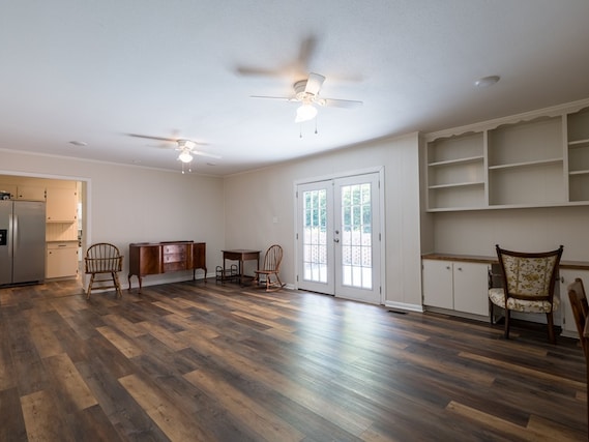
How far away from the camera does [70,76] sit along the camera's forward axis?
2.60 metres

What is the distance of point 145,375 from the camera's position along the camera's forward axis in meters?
2.49

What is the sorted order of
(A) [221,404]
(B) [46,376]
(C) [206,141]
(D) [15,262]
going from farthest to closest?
1. (D) [15,262]
2. (C) [206,141]
3. (B) [46,376]
4. (A) [221,404]

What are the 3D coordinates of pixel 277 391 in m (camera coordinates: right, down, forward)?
(-0.11, 1.20, 2.20)

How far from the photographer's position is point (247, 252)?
6.28 metres

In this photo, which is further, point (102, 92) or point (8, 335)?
point (8, 335)

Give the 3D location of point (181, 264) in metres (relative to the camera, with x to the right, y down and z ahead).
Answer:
(-2.21, 0.86, 6.26)

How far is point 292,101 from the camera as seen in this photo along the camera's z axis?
10.0ft

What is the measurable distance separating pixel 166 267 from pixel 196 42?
4778mm

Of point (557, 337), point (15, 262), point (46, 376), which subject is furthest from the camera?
point (15, 262)

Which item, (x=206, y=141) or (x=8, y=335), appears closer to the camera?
(x=8, y=335)

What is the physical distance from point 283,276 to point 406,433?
14.7ft

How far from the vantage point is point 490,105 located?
316cm

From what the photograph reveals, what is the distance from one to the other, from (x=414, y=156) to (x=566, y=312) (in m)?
2.38

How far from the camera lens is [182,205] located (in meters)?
6.97

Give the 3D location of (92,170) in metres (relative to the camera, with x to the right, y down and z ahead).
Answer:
(-3.65, -0.92, 5.82)

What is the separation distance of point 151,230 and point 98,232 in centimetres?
94

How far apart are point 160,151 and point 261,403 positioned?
4.31 metres

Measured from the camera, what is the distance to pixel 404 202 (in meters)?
4.26

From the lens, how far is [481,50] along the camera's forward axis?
2.15 meters

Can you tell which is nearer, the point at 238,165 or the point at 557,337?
the point at 557,337

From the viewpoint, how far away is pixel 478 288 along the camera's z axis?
11.8ft

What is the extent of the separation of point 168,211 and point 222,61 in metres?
5.01
